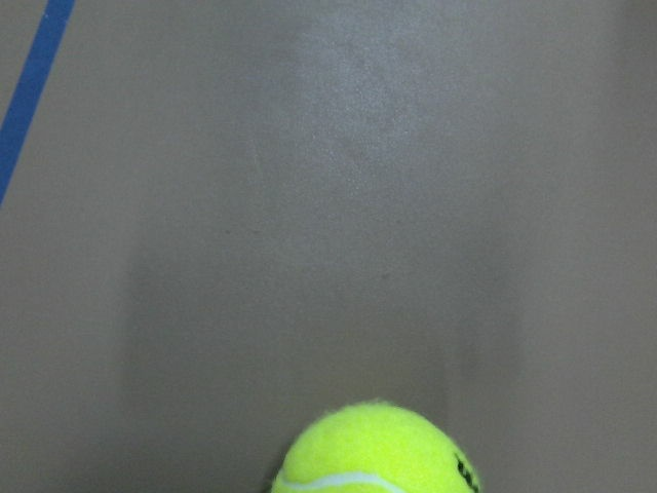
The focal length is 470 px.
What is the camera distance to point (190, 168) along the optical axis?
0.192 meters

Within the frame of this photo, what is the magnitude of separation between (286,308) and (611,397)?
0.470ft

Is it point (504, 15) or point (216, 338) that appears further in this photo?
point (504, 15)

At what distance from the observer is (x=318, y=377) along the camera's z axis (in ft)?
0.618

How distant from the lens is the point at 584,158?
0.694 feet

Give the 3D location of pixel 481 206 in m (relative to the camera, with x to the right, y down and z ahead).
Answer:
(0.066, -0.016, 0.204)

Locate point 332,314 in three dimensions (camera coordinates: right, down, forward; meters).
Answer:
(0.001, 0.028, 0.192)

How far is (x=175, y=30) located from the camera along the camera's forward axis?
0.197 metres

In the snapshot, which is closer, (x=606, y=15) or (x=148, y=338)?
(x=148, y=338)

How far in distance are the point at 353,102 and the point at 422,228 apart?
2.41 inches

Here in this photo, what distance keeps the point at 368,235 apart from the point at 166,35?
0.387 ft

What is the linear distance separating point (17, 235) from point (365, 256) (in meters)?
0.136

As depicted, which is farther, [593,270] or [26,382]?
[593,270]

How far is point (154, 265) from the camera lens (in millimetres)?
186

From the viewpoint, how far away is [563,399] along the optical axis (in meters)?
0.199

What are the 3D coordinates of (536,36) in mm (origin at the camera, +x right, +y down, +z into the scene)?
(95, -95, 215)

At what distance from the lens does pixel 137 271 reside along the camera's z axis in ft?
0.608

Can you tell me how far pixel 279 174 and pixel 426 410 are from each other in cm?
11.3

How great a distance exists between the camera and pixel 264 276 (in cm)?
19.0

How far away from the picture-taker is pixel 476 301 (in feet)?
0.653

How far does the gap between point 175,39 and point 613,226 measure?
0.206 m
